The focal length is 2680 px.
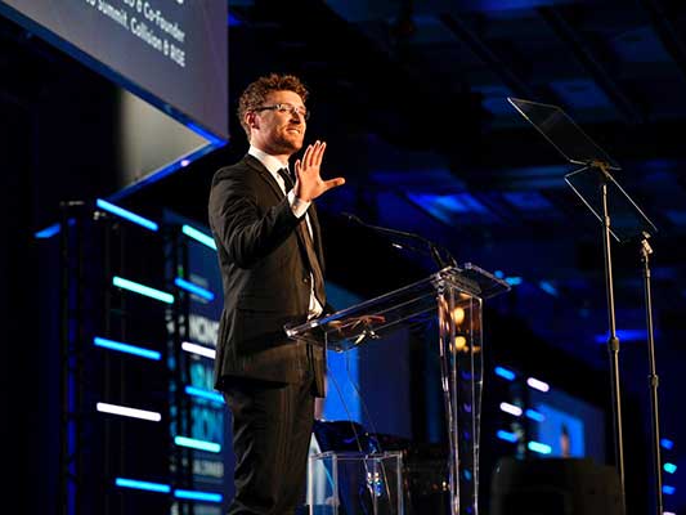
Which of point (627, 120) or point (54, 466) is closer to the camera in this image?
point (54, 466)

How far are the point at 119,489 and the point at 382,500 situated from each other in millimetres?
6958

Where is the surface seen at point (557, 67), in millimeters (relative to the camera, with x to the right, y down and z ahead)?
(1362, -1203, 17000)

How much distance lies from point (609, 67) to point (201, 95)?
648 cm

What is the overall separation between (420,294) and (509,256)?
18.4 metres

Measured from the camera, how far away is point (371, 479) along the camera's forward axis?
6.59 metres

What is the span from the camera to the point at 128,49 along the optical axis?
31.3 feet

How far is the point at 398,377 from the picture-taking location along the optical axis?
6.62m

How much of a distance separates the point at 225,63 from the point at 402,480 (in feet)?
16.4

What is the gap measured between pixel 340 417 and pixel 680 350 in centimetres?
2484

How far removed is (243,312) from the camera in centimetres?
623

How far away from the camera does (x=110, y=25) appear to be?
9.34 meters

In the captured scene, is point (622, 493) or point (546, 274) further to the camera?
point (546, 274)

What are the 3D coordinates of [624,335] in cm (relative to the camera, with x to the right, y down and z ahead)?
(326, 90, 3105)

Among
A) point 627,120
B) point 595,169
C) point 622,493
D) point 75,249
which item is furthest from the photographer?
point 627,120

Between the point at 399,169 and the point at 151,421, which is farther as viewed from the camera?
the point at 399,169

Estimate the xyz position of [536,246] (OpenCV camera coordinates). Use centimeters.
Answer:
(180, -10, 2505)

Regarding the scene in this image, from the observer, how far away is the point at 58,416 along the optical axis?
508 inches

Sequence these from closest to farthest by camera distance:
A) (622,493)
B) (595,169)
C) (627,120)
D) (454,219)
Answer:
(622,493)
(595,169)
(627,120)
(454,219)

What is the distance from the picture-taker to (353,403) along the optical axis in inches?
258

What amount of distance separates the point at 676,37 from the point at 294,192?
972cm

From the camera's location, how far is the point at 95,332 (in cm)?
1333

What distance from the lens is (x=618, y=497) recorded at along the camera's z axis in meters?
5.79
